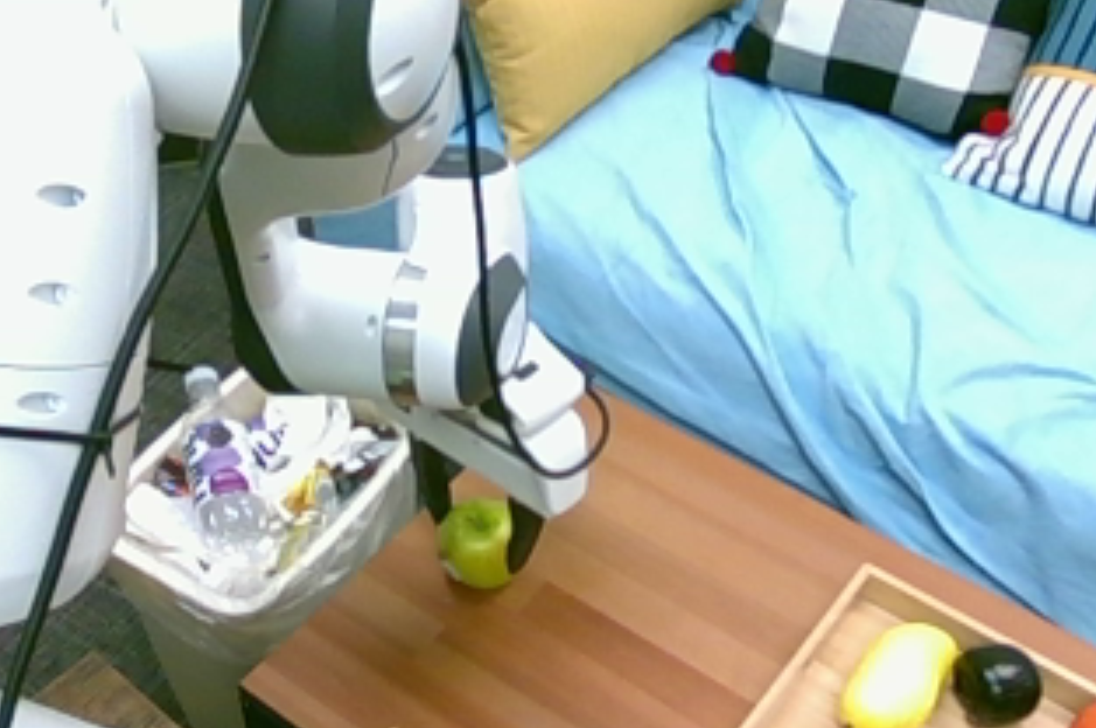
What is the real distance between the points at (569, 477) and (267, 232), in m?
0.326
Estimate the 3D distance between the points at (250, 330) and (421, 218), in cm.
13.0
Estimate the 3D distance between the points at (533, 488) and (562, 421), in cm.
5.5
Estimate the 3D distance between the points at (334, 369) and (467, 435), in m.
0.189
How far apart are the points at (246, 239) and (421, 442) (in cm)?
35.9
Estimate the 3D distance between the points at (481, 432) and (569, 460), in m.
0.074
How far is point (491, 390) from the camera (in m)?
0.865
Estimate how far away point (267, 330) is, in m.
0.849
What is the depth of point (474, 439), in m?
1.020
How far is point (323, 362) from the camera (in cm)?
85.9
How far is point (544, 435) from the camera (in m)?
0.960
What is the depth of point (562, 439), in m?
0.967
